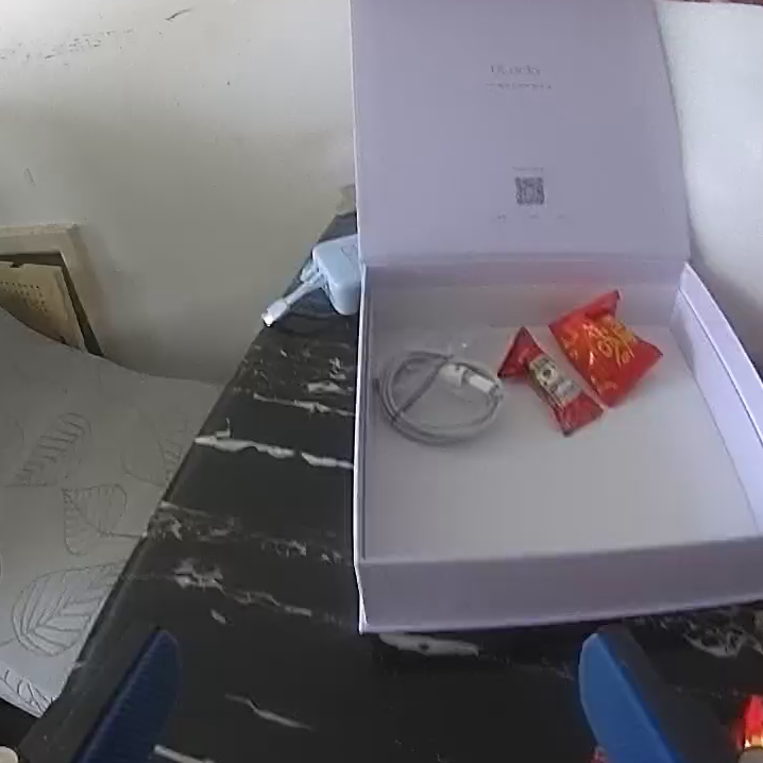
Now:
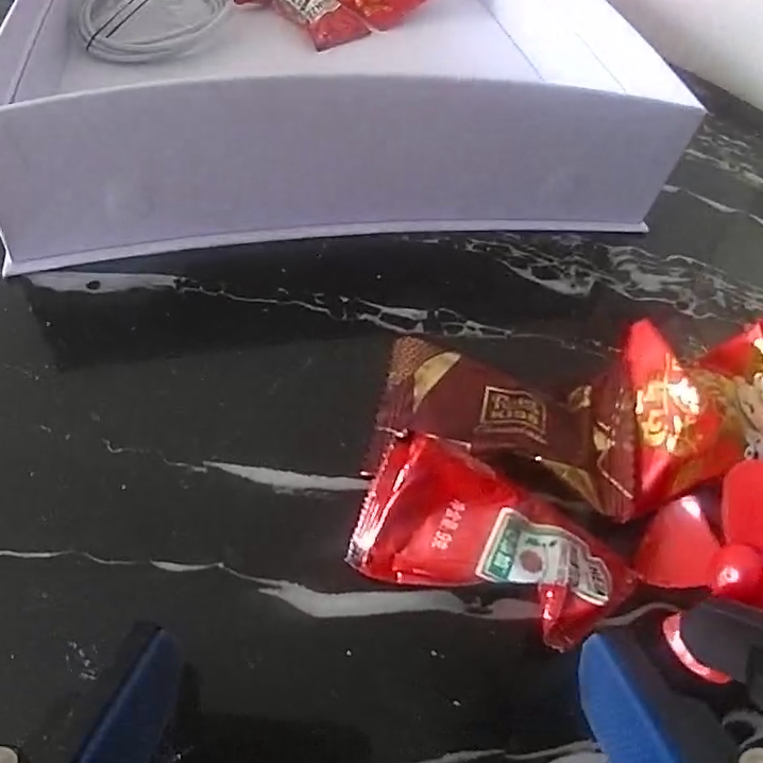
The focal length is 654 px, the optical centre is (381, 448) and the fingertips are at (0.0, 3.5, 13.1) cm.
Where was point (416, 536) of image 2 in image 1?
out of view
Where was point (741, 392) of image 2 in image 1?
out of view
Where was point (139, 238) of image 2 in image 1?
[456, 620]
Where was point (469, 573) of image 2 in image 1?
out of view
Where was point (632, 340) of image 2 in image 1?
[751, 707]
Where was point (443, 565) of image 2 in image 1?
out of view
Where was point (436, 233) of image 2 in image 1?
[642, 615]
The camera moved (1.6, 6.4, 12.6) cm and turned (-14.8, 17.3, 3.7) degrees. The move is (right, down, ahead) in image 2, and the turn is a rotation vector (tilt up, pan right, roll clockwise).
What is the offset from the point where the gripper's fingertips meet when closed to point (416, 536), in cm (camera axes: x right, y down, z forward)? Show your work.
Match in image 1: out of view, so can't triangulate
Depth by eye: about 14.2 cm
Right of the camera = (x - centre x) * depth / focal length = (416 - 381) * 14.2 / 654 = 0.8 cm
Down from the camera = (y - centre y) * depth / focal length = (536 - 448) * 14.2 / 654 = 1.9 cm
From the fingertips = (right, down, depth) - fingertips = (0.8, 1.9, 14.2) - (0.0, 3.5, 13.1) = (0.8, -1.6, 1.1) cm
Between the fingers? no
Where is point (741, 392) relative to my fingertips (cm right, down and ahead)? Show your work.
Match in image 1: out of view, so can't triangulate
Depth by eye: about 16.3 cm
Right of the camera: about 10.1 cm
Down from the camera: about -1.6 cm
From the fingertips = (right, down, depth) - fingertips = (10.1, -1.6, 16.3) - (0.0, 3.5, 13.1) = (10.1, -5.1, 3.2) cm
Between the fingers? no
